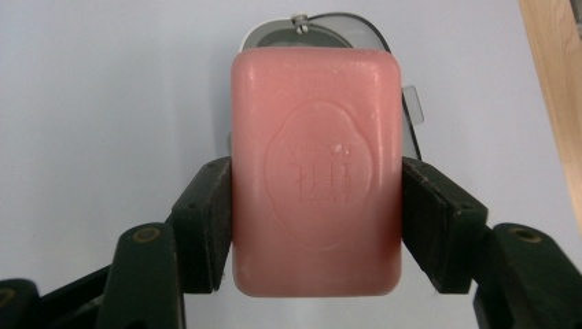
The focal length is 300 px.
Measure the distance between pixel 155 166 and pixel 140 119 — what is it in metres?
0.031

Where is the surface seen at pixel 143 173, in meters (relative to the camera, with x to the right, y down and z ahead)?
(-0.089, 0.006, 0.179)

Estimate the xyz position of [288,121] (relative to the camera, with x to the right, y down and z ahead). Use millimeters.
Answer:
(0, -12, 86)

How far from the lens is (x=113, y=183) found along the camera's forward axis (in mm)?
175

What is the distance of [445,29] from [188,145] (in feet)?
0.732

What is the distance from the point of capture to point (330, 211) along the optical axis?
0.087m

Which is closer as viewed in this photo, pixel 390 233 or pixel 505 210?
pixel 390 233

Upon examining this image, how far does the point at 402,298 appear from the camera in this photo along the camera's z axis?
202 mm

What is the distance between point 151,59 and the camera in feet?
0.625

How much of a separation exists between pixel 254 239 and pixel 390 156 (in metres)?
0.047

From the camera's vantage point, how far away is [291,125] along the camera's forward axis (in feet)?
0.282

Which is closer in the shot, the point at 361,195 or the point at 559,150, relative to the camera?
the point at 361,195

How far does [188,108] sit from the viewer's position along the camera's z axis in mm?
191

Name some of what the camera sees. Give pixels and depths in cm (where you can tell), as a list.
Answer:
- pink rectangular soap bar (316, 170): 8.6 cm
- dish (343, 32)

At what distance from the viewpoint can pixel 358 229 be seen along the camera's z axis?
0.087m

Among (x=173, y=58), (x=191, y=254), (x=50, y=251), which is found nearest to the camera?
(x=191, y=254)

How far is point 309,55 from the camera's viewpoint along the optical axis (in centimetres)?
8.7

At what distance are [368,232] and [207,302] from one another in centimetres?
13.0
